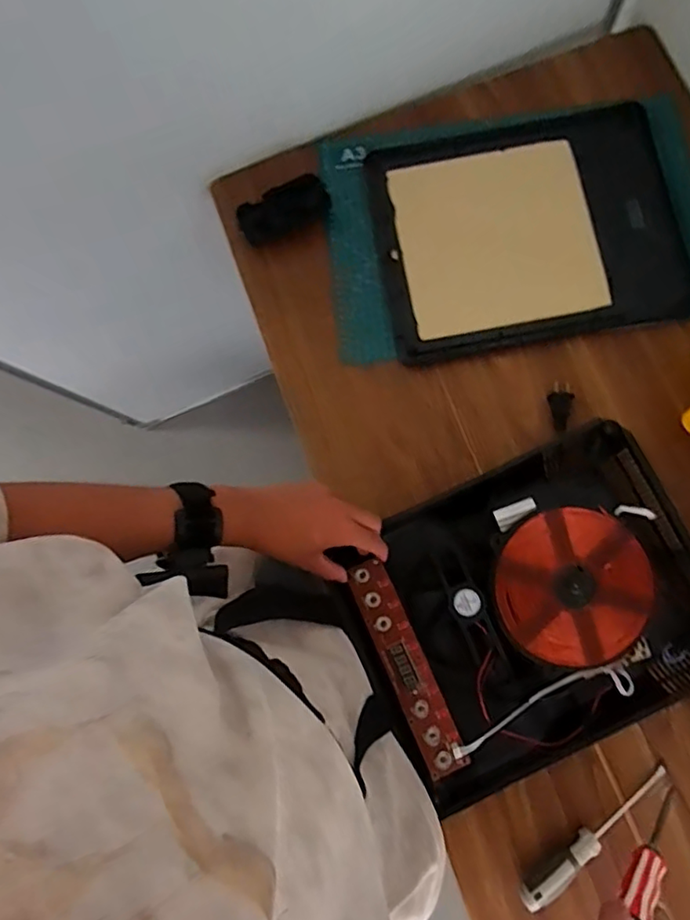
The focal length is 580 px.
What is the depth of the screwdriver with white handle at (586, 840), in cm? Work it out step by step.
Opposite edges: (523, 905), (664, 765)
Real size ≈ 18.9 cm
Apparent size = √((664 − 523)² + (905 − 765)²) = 199 px
Distance = focal length × real size / apparent size = 580 × 18.9 / 199 = 55.1 cm
